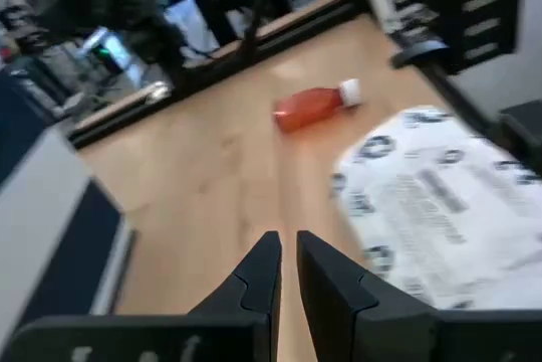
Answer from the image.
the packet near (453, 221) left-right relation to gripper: Right.
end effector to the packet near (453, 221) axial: 7.9cm.
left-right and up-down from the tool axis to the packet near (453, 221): Right by 10.9cm / down by 3.2cm.
